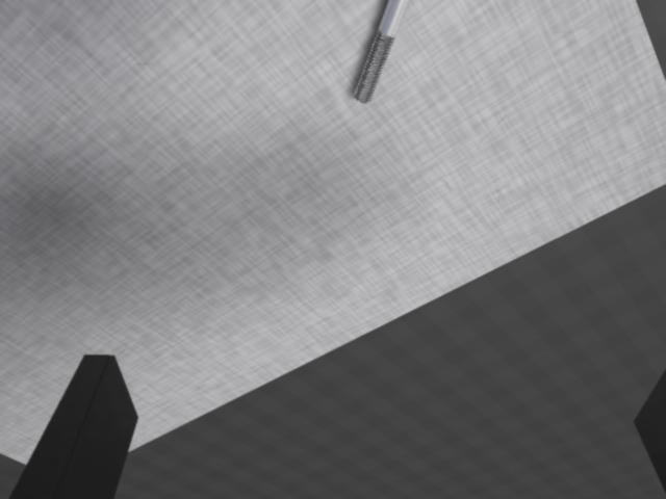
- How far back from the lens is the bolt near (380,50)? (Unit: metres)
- 0.174 metres
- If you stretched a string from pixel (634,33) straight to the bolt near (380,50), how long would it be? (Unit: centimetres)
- 8.2 centimetres
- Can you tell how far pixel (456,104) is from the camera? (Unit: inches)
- 7.7 inches
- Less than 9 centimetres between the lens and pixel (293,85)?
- No
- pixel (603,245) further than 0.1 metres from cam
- Yes
